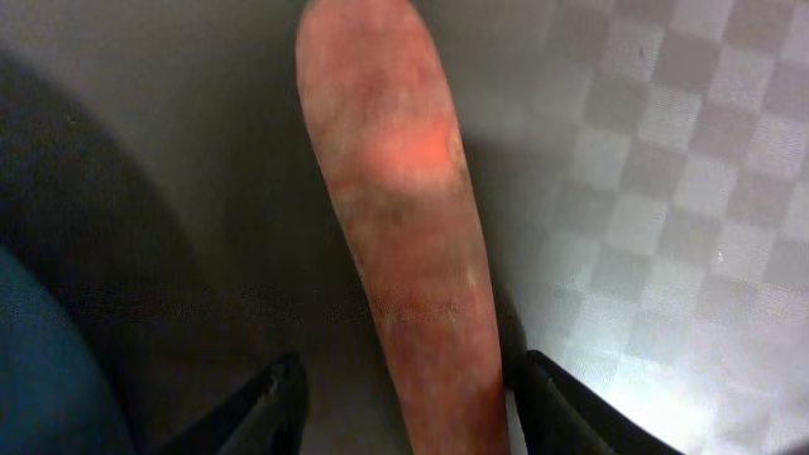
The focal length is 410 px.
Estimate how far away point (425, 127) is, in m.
0.076
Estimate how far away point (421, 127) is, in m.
0.076
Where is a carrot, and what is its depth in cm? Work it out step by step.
Pixel: (372, 80)
Edges: (347, 242), (475, 210)
Apparent size = sqrt((475 - 347)^2 + (242 - 210)^2) = 132 px
True size: about 2.6 cm
Depth = focal length * true size / apparent size = 410 * 2.6 / 132 = 8.1 cm
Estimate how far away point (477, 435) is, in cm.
8.5
